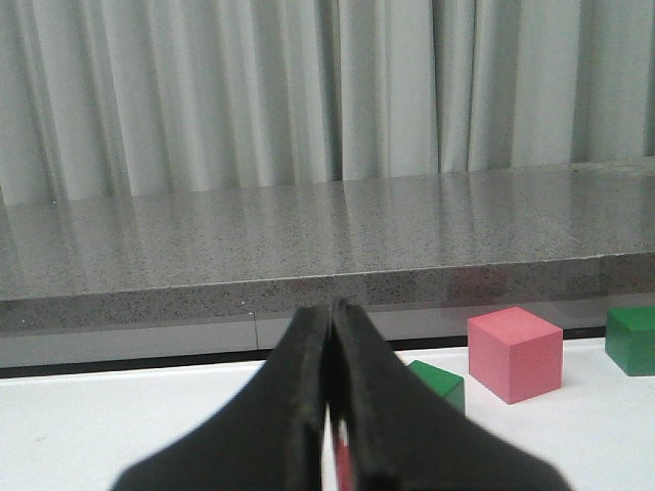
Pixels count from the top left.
Find the distance between the point at (389, 162) and the camera. 116.1 centimeters.
Please report the distance between the lens and the point at (490, 116). 113.0 centimeters.
Which has the larger distance to the camera, the point at (360, 401) or the point at (333, 104)? The point at (333, 104).
What's the distance between the point at (333, 104) and the point at (360, 401)? 110.8 centimeters.
What's the distance from my viewpoint to the point at (604, 393)? 46.2 centimeters.
For the log: distance between the point at (490, 116) and the point at (389, 162)? 24.5 centimeters.
Could you check if the point at (191, 44) is closer to the camera than 160 centimeters? True or false? True.
distance camera the point at (339, 124) 115.2 centimeters.
